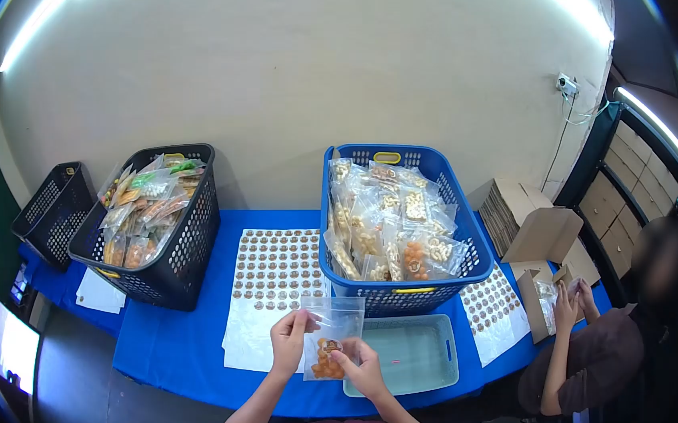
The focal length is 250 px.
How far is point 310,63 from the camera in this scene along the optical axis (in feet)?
2.221

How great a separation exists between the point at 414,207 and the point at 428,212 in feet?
0.176

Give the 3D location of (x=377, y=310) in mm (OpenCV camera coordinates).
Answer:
(111, 284, 657)

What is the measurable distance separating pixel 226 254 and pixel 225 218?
21.9 cm

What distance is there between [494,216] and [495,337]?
0.578 meters

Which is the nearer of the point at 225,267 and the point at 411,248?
the point at 411,248

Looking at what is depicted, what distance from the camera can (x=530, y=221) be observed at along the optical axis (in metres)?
0.755

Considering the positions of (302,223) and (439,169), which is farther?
(302,223)

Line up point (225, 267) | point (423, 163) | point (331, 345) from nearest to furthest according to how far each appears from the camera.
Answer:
point (331, 345) → point (225, 267) → point (423, 163)

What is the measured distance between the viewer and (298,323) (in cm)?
34.9

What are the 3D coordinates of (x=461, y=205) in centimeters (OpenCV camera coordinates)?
(38.6, -1.5, 70.7)

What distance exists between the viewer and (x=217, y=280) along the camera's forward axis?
0.764 metres

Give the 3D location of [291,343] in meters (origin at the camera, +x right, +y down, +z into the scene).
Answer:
(-0.071, 0.203, 0.332)

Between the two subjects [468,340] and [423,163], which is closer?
[468,340]

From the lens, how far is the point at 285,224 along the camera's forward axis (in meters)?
1.014

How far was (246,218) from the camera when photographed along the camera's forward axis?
102.1 centimetres

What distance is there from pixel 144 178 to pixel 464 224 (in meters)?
1.052

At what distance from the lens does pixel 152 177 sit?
645 mm

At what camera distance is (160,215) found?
617 mm

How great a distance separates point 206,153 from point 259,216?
0.368 m

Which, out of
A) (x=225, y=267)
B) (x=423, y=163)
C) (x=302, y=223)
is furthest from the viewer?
(x=302, y=223)

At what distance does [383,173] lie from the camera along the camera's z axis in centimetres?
80.5

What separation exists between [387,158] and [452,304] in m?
0.581
